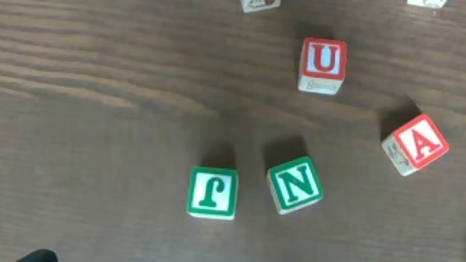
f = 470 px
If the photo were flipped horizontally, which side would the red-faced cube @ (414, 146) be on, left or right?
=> left
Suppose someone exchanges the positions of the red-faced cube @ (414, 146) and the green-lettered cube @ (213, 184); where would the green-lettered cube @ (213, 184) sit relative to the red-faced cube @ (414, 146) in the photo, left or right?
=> right
